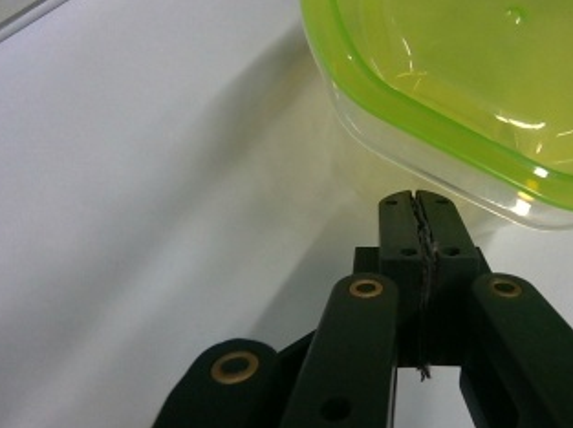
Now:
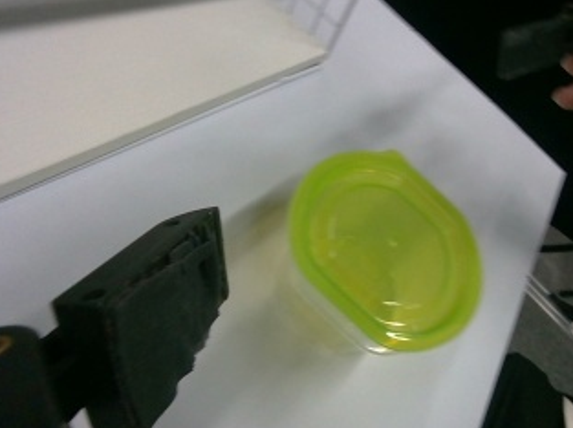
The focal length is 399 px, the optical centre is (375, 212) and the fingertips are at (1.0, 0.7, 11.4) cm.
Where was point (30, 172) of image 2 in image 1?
out of view
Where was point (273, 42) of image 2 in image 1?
out of view
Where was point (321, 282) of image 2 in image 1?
[403, 110]
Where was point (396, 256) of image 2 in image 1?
[526, 39]
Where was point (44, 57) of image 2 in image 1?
out of view
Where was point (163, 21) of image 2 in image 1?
out of view
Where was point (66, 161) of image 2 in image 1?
out of view
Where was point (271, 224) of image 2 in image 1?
[304, 74]
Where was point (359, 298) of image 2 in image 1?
[478, 124]
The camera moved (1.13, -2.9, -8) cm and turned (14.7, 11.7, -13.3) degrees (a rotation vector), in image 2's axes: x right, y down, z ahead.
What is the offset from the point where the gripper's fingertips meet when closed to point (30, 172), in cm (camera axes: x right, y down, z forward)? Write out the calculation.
Match in image 1: out of view, so can't triangulate
Estimated depth ≈ 17.3 cm
Right of the camera ≈ -15.2 cm
Down from the camera ≈ -1.7 cm
Offset = (right, down, depth) - fingertips = (-15.2, -1.7, 17.3) - (1.0, 0.7, 11.4) = (-16.2, -2.4, 5.9) cm
Is that point where the fingertips would close? no
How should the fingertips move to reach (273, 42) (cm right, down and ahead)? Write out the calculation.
Match in image 1: out of view, so can't triangulate
Estimated depth ≈ 30.5 cm
Right of the camera = (x - centre x) · depth / focal length = (273 - 375) · 30.5 / 399 = -7.8 cm
Down from the camera = (y - centre y) · depth / focal length = (42 - 212) · 30.5 / 399 = -13.0 cm
Offset = (right, down, depth) - fingertips = (-7.8, -13.0, 30.5) - (1.0, 0.7, 11.4) = (-8.8, -13.7, 19.1) cm
Is that point where the fingertips would close? no
